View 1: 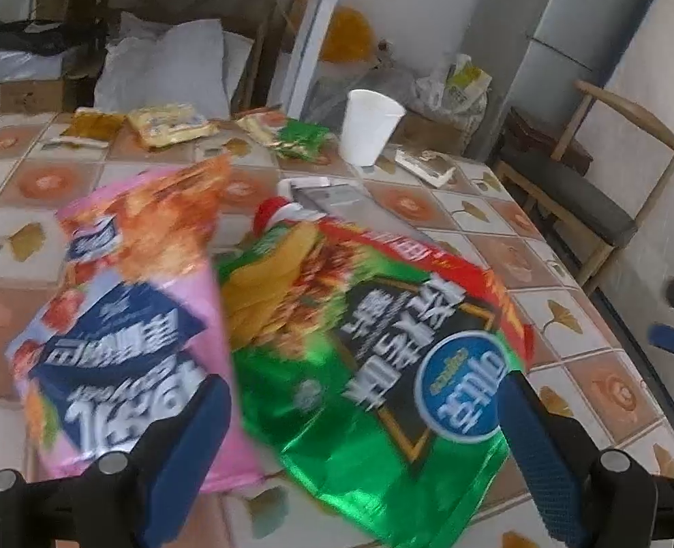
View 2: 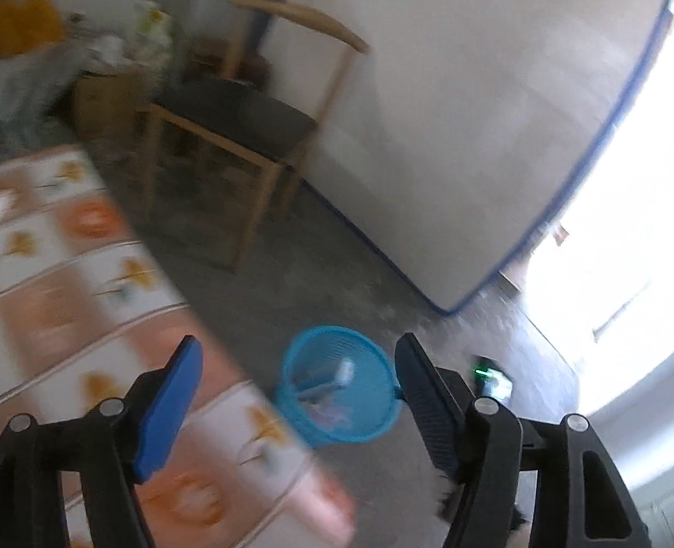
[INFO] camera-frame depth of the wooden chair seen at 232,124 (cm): 73.1
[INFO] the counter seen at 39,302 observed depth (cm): 21.6
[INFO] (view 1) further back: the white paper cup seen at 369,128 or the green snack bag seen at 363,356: white paper cup
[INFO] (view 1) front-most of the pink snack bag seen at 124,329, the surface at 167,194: pink snack bag seen at 124,329
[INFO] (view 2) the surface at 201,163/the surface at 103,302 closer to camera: surface at 103,302
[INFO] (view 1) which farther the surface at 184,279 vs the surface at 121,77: surface at 121,77
